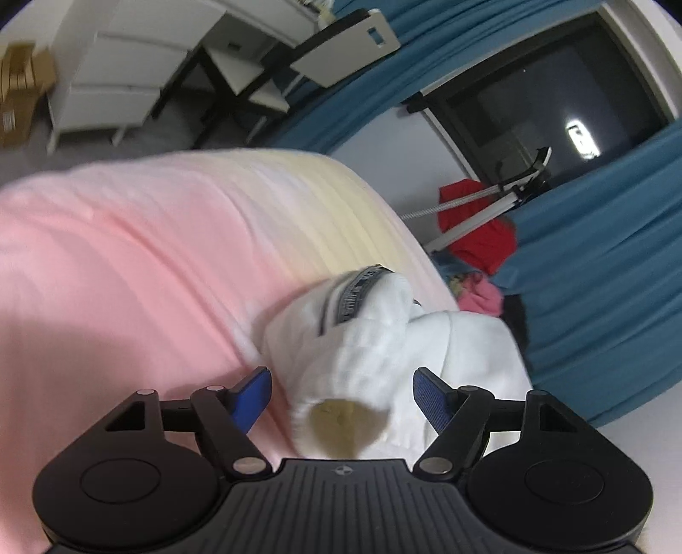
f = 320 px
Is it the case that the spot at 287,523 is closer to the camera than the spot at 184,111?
Yes
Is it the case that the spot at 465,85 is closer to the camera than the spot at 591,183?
No
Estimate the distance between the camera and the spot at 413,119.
Roughly 1.49m
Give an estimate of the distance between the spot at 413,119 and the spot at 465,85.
Roughly 0.39m
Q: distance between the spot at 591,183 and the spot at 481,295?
Roughly 0.85m
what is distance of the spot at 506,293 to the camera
Roughly 1.53m
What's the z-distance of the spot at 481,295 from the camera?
Roughly 1.36m
